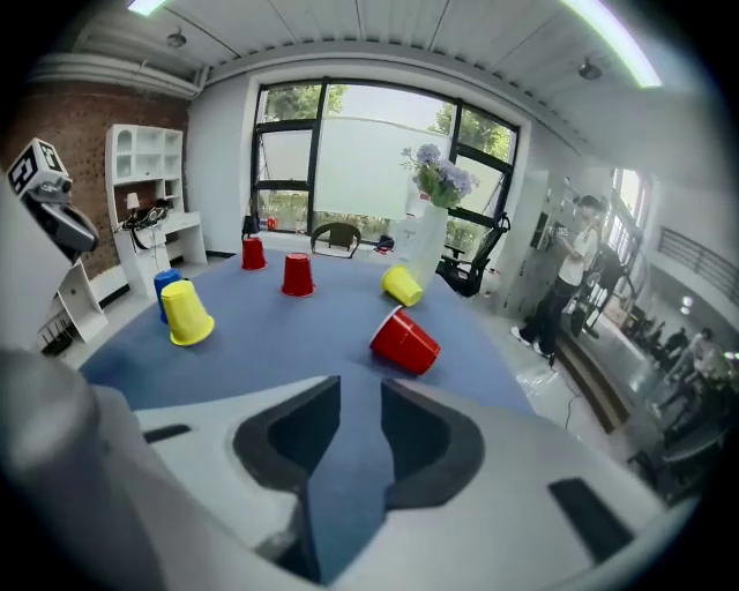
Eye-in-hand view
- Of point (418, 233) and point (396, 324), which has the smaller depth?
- point (396, 324)
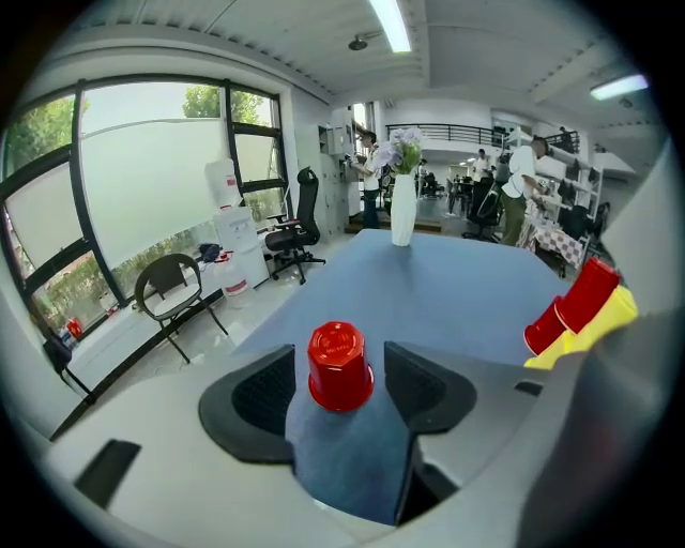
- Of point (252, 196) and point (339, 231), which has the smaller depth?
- point (252, 196)
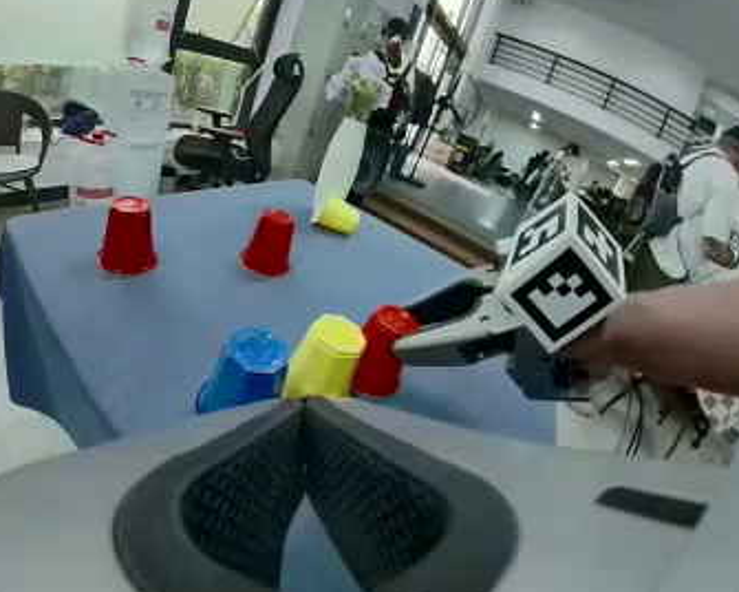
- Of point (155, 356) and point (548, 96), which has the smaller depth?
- point (155, 356)
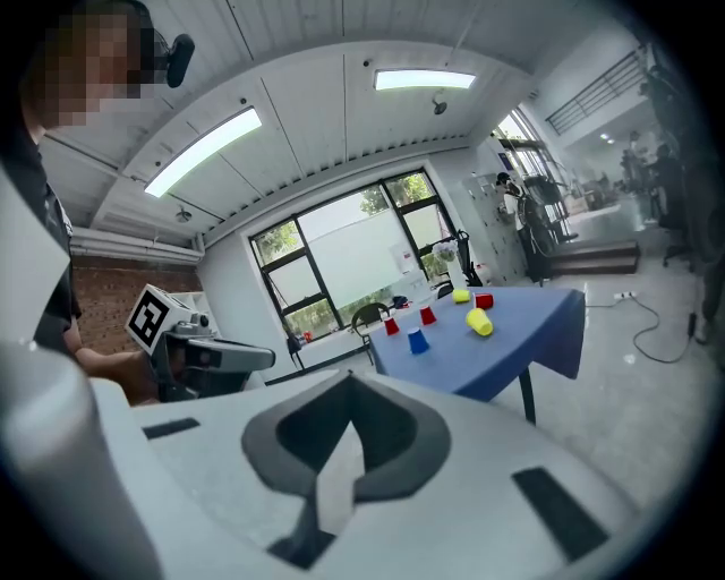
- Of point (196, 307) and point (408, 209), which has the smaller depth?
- point (196, 307)
